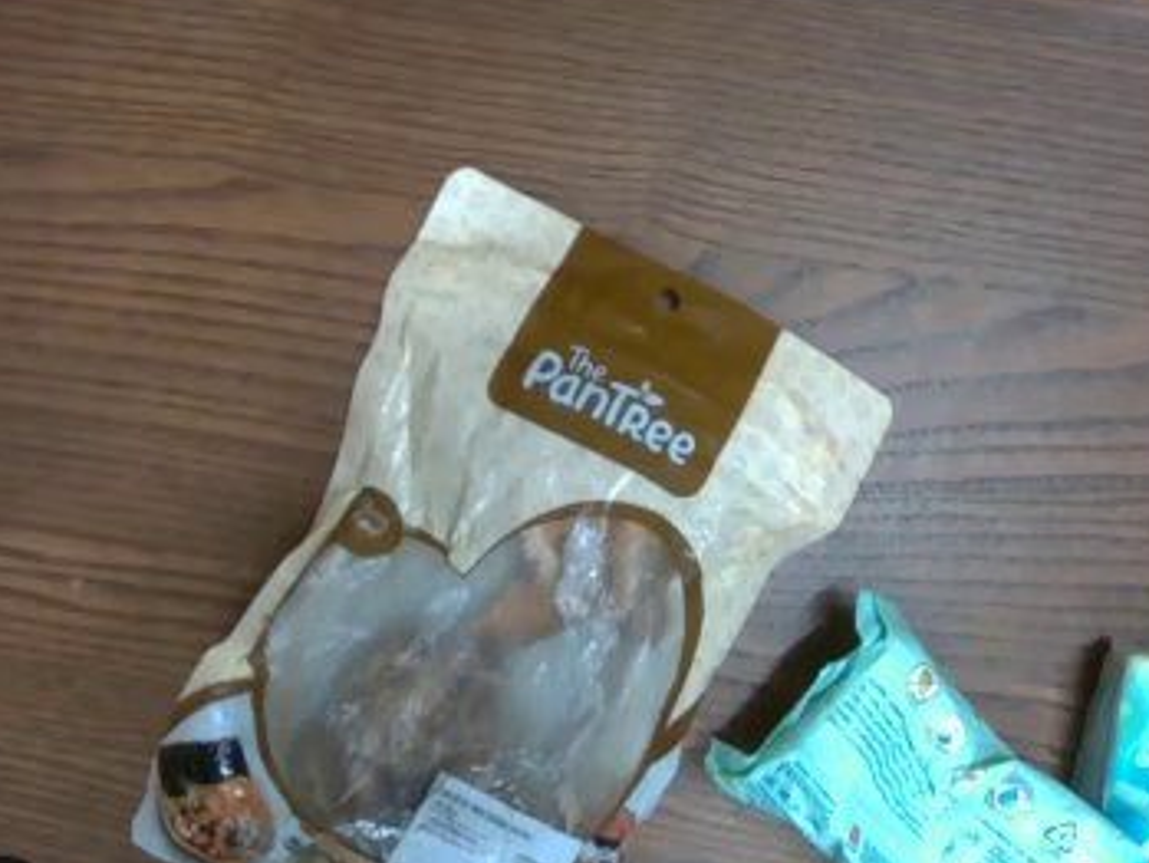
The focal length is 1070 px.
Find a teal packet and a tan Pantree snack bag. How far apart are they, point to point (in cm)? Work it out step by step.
Teal packet: pixel (976, 854), depth: about 31.0 cm
Tan Pantree snack bag: pixel (610, 443), depth: about 30.5 cm
Offset in the image plane: about 16.0 cm
Depth offset = 31.0 - 30.5 = 0.5 cm
Total distance = sqrt(offset in the image plane^2 + depth offset^2) = sqrt(16.0^2 + 0.5^2) = 16.0 cm
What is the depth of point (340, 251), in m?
0.340
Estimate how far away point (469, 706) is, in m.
0.311
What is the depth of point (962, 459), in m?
0.335
